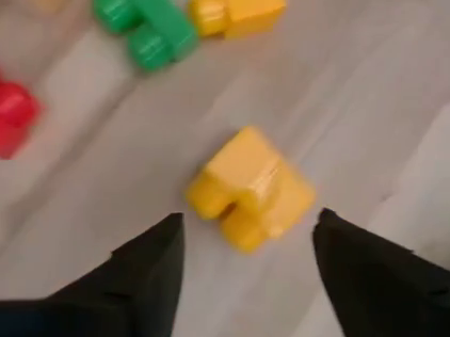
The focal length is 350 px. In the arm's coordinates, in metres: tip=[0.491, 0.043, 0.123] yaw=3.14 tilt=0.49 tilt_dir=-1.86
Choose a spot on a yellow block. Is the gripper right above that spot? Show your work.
Yellow block: at (252, 189)
Spot straight below the gripper: (206, 214)
Gap right in the picture ≈ 0.026 m
Gap up in the picture ≈ 0.016 m
Picture right, in the arm's axes = (cos(yaw), sin(yaw)) = (cos(3.14), sin(3.14)) = (-1.000, 0.002)
Picture up, in the arm's axes = (-sin(yaw), cos(yaw)) = (-0.002, -1.000)
Move = gap right × picture right + gap up × picture up = 0.026 × (-1.000, 0.002) + 0.016 × (-0.002, -1.000) = (-0.026, -0.016) m
Goal = tip + move = (0.491, 0.043) + (-0.026, -0.016) = (0.465, 0.027) m
Length of the move = √((-0.026)² + (-0.016)²) = 0.031 m
Lined up (within 0.02 m)? 0.031 ≥ 0.02, so no
